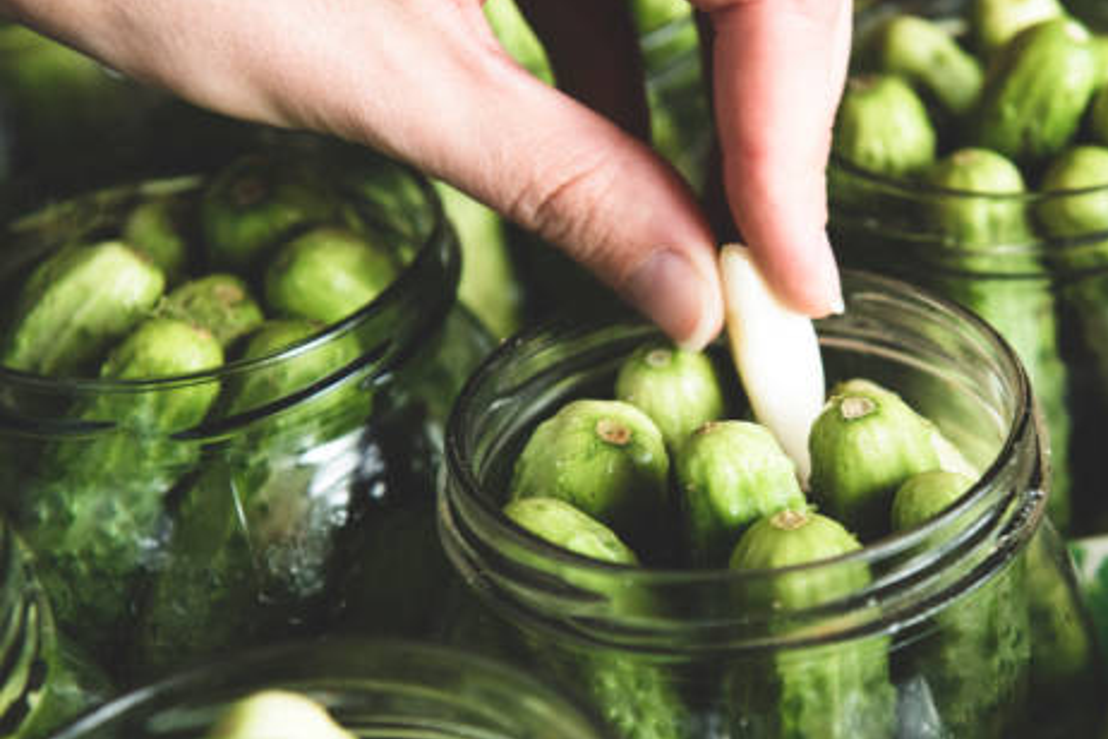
Operator: Which object lies further away from the lens, the spot at [1073, 130] or the jar mouth at [725, 589]?
Robot: spot at [1073, 130]
Operator: Estimate how far from the lens the jar rim at [893, 548] is. In centimetres, please. Number only.
Robot: 34.4
Operator: Give me the direct distance from the spot at [773, 118] to the cucumber with bumpy skin at [809, 735]. In centimetres, please. Number only.
Robot: 9.9
